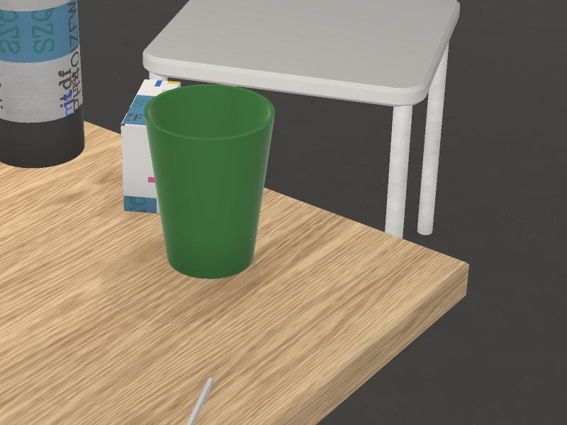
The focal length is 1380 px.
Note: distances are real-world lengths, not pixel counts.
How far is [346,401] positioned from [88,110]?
3.741ft

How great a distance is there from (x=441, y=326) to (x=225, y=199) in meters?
1.42

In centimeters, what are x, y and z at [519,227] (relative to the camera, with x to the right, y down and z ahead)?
(44.2, 2.9, 258.3)

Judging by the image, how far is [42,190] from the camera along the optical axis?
3.475 feet

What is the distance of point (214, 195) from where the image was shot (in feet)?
3.00

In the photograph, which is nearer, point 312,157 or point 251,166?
point 251,166

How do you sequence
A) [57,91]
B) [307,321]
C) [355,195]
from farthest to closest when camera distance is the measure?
[355,195]
[57,91]
[307,321]

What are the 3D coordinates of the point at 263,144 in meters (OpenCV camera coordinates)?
(-0.013, -0.045, 0.914)

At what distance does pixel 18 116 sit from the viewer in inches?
42.09

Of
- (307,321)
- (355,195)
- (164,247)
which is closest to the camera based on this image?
(307,321)

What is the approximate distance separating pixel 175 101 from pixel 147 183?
8.8 cm

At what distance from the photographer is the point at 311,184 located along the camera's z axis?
8.901 feet

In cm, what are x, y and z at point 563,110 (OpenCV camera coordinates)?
(61.6, -22.6, 304.1)

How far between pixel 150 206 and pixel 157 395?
0.738 feet

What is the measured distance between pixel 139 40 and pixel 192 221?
246.1 centimetres

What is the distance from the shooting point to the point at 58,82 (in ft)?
3.49

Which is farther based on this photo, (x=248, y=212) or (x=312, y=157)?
(x=312, y=157)

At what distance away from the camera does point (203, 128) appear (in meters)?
0.97

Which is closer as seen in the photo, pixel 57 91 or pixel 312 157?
pixel 57 91

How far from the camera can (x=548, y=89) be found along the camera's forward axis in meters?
3.13

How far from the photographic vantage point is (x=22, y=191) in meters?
1.06

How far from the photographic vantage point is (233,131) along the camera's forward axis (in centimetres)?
97.0

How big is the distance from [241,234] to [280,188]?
1.75 metres
